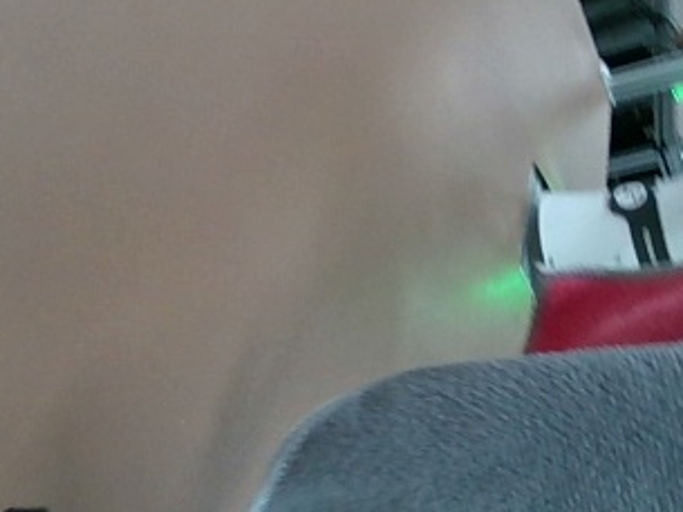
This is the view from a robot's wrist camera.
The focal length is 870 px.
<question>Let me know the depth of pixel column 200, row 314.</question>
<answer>48.5 cm.</answer>
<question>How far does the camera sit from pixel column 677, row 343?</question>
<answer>23.9 cm.</answer>
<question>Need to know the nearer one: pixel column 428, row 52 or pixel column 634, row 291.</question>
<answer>Pixel column 634, row 291.</answer>
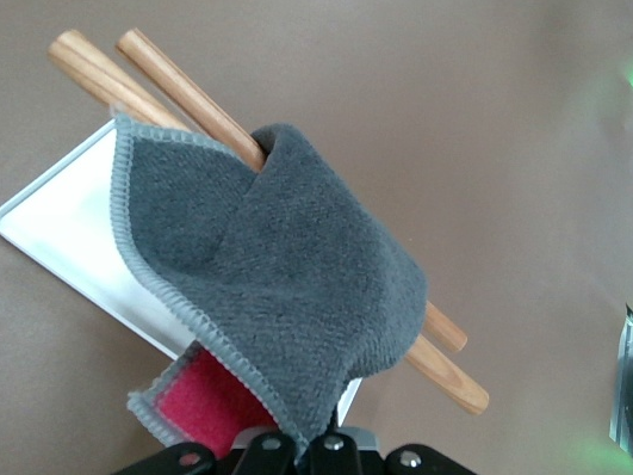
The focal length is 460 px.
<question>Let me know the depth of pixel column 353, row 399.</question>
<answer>33.4 cm.</answer>
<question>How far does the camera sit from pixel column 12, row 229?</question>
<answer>25.1 cm.</answer>
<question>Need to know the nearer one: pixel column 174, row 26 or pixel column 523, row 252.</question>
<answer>Pixel column 174, row 26.</answer>
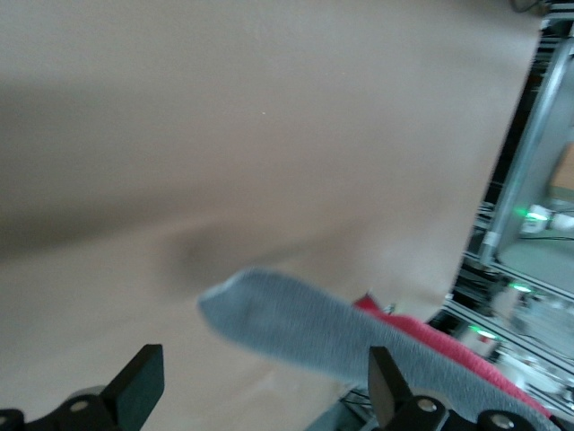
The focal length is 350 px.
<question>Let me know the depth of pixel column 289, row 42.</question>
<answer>45.0 cm.</answer>
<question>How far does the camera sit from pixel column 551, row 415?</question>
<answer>21.0 cm.</answer>
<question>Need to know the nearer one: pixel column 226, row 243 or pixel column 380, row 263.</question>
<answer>Pixel column 226, row 243.</answer>
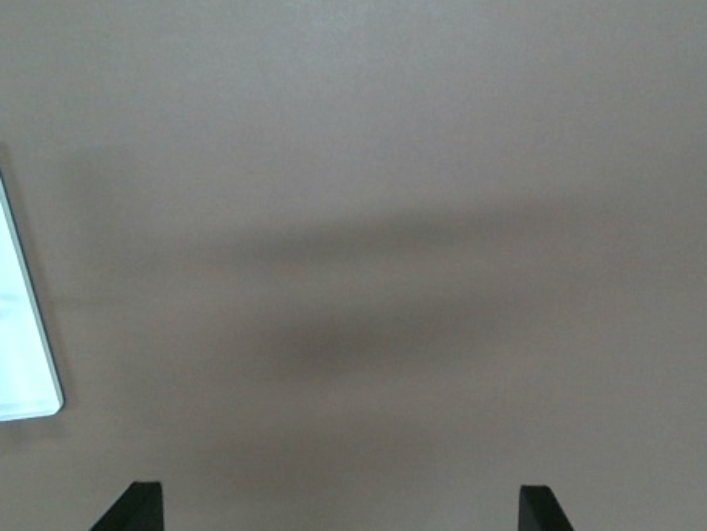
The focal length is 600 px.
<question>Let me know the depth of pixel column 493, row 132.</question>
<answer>47.8 cm.</answer>
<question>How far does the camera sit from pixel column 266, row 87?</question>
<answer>47.2 cm.</answer>
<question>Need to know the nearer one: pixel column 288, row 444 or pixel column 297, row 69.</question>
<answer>Pixel column 297, row 69.</answer>
